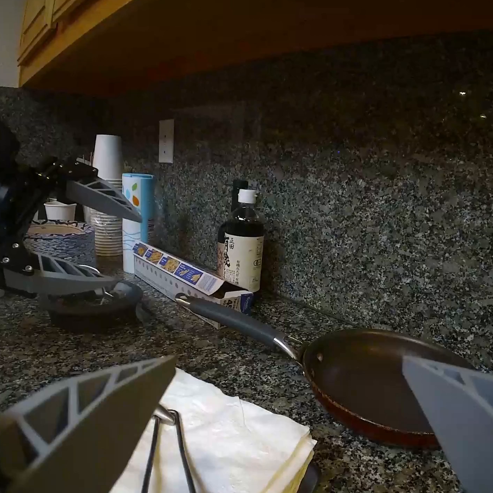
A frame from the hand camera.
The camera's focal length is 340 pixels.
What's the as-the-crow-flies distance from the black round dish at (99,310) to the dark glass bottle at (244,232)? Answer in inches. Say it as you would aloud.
ten inches
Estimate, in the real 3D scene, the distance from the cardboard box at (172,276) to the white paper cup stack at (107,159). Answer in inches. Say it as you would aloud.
sixteen inches
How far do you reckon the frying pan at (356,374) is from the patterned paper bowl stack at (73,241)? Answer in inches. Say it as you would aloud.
twenty-three inches
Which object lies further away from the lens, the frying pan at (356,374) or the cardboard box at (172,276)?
the cardboard box
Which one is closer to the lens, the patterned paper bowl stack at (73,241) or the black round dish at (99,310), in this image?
the black round dish
